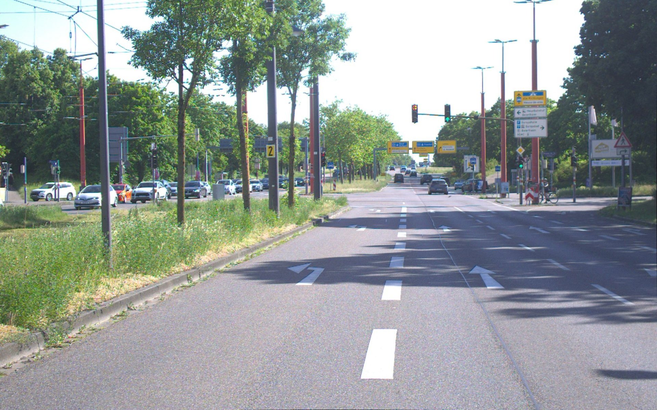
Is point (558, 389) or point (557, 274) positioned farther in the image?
point (557, 274)

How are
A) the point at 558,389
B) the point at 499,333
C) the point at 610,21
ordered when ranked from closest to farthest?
1. the point at 558,389
2. the point at 499,333
3. the point at 610,21

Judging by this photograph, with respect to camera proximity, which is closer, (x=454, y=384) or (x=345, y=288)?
(x=454, y=384)

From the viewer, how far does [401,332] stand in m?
11.8

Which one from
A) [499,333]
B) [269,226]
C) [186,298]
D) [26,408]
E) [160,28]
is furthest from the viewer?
[269,226]

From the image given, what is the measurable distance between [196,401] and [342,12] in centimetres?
3357

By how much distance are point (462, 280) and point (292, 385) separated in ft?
31.2

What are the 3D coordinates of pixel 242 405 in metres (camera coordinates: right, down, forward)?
(-0.58, 1.39, 8.02)

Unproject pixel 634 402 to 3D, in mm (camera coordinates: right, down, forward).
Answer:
(2182, 1419, 8305)

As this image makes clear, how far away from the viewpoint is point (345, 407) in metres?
8.07

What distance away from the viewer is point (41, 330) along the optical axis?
10664 millimetres

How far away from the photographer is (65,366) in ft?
31.8

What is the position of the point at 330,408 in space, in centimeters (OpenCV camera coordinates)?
(3, 140, 797)

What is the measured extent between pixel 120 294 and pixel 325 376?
4.94 metres

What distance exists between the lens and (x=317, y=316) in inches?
519

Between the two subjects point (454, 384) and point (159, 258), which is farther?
point (159, 258)

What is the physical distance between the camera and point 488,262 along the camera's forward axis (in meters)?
22.2

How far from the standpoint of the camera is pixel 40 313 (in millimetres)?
10640

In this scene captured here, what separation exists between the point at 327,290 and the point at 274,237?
11.3m

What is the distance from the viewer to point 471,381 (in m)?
9.17

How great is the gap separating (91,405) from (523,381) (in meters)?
3.34

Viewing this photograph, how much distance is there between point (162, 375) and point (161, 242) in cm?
856

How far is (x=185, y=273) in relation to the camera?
17.2m
